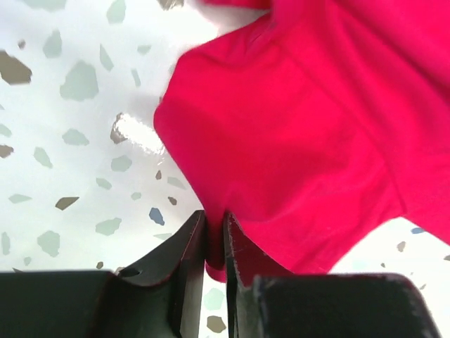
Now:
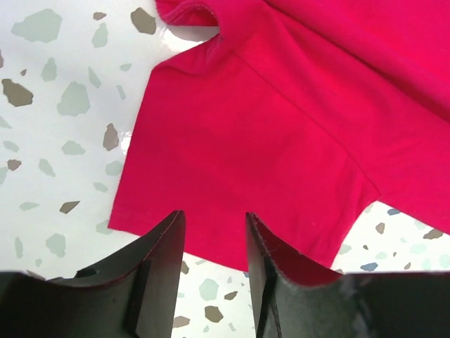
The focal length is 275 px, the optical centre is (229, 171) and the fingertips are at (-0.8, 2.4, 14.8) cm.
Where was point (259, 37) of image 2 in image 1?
[307, 27]
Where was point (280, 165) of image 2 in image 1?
[309, 170]
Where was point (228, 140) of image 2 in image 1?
[257, 140]
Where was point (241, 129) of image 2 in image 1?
[274, 130]
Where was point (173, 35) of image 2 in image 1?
[201, 16]
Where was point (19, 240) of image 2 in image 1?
[6, 235]
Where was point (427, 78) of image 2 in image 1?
out of view
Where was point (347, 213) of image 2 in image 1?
[365, 224]
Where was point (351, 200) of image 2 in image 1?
[374, 211]
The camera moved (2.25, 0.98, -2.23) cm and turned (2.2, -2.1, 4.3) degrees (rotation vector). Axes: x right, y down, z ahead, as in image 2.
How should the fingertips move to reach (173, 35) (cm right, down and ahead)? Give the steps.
In image 1: (201, 16)
Lens distortion: small
Without the rotation = (201, 16) rotated by (-2.2, 2.1, -4.3) degrees = (201, 32)
Parallax in x = 201 - 173 = 28 px
Pixels from centre = 201 - 229 = -28 px
Depth = (focal length * move right - pixels from centre * move ahead) / parallax = (275 * 2.25 - (-28) * (-2.23)) / 28 = (618.75 - 62.44) / 28 = 556.31 / 28 = 19.9 cm
Right of the camera = (x - centre x) * depth / focal length = (173 - 229) * 19.9 / 275 = -4.1 cm
Down from the camera = (y - centre y) * depth / focal length = (35 - 171) * 19.9 / 275 = -9.8 cm
From the fingertips = (right, down, depth) - fingertips = (-4.1, -9.8, 19.9) - (-0.8, 2.4, 14.8) = (-3.3, -12.2, 5.1) cm
Between the fingers? no
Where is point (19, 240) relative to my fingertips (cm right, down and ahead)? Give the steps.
In image 1: (6, 235)
Lens distortion: small
Without the rotation = (6, 235) rotated by (-2.2, 2.1, -4.3) degrees = (26, 260)
Parallax in y = 260 - 240 = 20 px
Pixels from centre = 260 - 171 = 89 px
Depth = (focal length * move down - pixels from centre * move ahead) / parallax = (275 * 0.98 - 89 * (-2.23)) / 20 = (269.5 - (-198.47)) / 20 = 467.97 / 20 = 23.4 cm
Right of the camera: about -18.2 cm
Down from the camera: about 6.0 cm
From the fingertips = (right, down, depth) - fingertips = (-18.2, 6.0, 23.4) - (-0.8, 2.4, 14.8) = (-17.4, 3.6, 8.6) cm
Between the fingers? no
